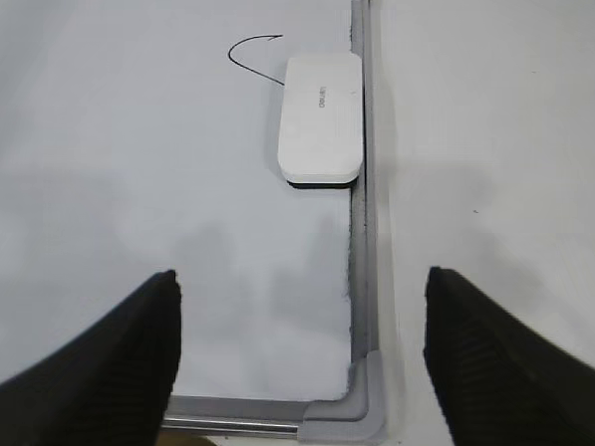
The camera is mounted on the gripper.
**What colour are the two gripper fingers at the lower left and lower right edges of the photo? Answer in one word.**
Black

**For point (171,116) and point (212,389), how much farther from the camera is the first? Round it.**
around 12 centimetres

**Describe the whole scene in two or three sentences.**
A pale, smooth board with a grey frame and a rounded corner piece lies on a light surface. A white block with rounded corners and a dark base sits on the board against the frame, and a thin dark curved line is next to it. Two dark, blurry gripper fingers reach in from the lower left and lower right.

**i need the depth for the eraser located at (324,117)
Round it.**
around 36 centimetres

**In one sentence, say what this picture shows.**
A white rounded rectangular object rests near the inner edge of a grey-framed whiteboard-like panel, with two dark gripper fingers visible at the bottom corners.

